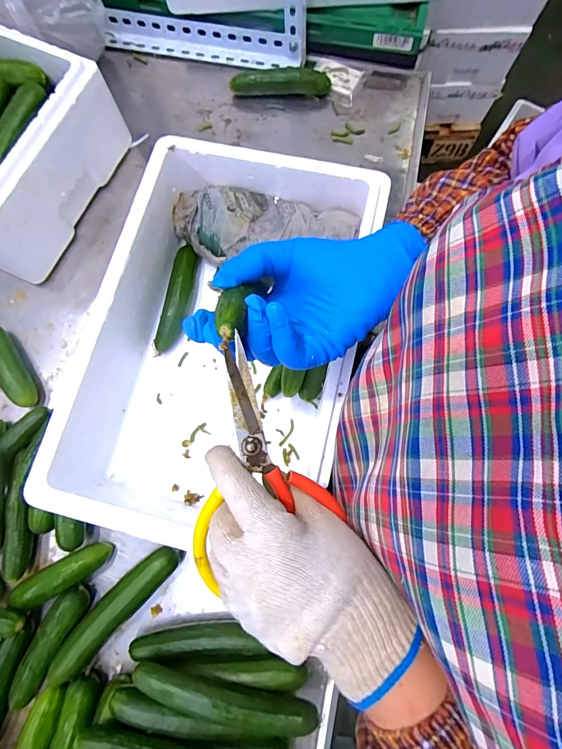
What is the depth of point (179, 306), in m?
0.465
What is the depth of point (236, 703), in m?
0.357
